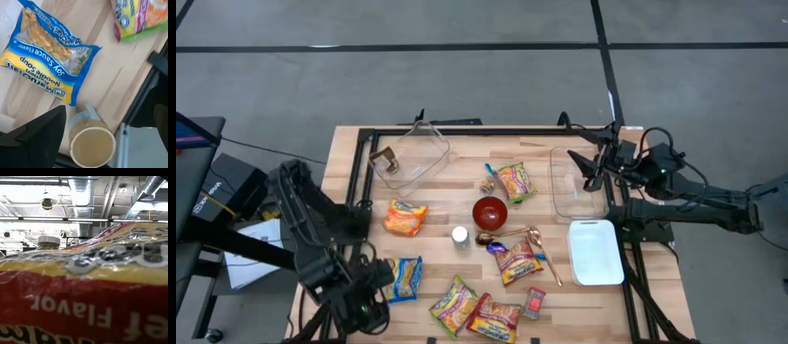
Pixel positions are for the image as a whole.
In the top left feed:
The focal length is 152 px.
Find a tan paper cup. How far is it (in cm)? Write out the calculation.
Location: (90, 147)
Edges: (69, 135), (113, 135)
Size in the image = 113 - 69 = 44 px
Physical size ≈ 5.8 cm
Depth = focal length × physical size / size in the image = 152 × 5.8 / 44 = 20.0 cm
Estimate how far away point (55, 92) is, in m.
0.248
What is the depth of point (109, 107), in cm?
31.6
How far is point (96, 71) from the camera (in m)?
0.294
